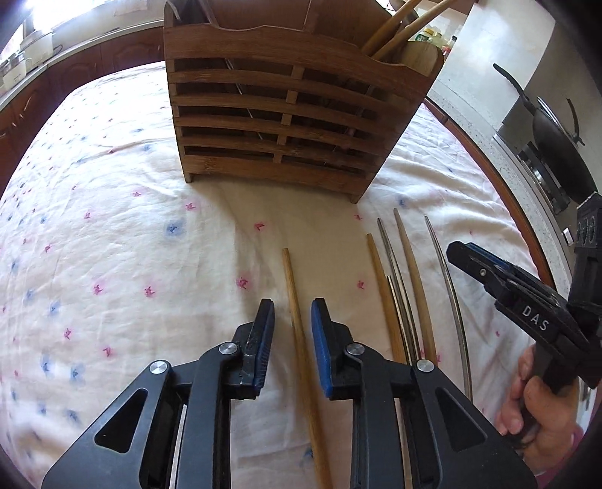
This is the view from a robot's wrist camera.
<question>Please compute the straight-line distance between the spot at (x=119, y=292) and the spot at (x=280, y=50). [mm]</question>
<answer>Around 158 millimeters.</answer>
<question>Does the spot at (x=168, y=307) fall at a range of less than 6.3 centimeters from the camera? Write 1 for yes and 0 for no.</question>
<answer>0</answer>
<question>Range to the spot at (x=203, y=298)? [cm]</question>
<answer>Around 12.2 centimeters.</answer>
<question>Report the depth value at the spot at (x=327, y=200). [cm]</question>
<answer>Around 17.7 centimeters.</answer>
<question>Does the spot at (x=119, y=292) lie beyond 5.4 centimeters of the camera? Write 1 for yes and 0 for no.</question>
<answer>1</answer>
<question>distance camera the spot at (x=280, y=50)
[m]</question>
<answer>Around 0.082 meters.</answer>
